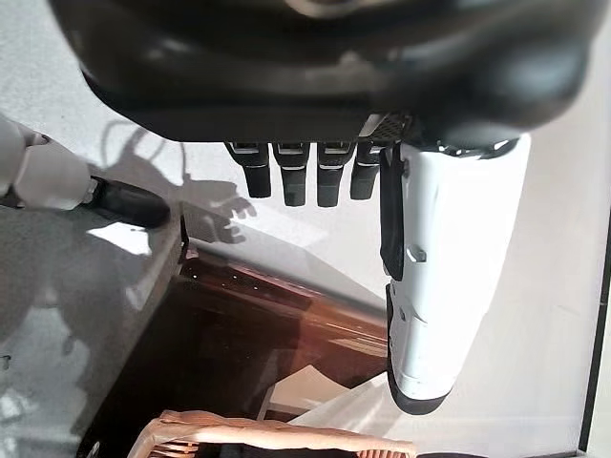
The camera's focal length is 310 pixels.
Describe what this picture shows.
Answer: A black and white robot hand hangs over a pale surface, with a shiny see-through brown container and part of a woven basket below it, and another white and black robot part at the left.
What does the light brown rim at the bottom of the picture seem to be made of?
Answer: It seems to be woven from wicker or a similar material.
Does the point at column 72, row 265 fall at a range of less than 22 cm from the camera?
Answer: no
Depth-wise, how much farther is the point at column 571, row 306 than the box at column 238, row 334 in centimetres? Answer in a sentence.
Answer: Depth-wise, the point at column 571, row 306 exceeds the box at column 238, row 334 by 98.9 cm.
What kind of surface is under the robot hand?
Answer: There is a smooth, pale grey or white surface with shadows and bright patches of light on it.
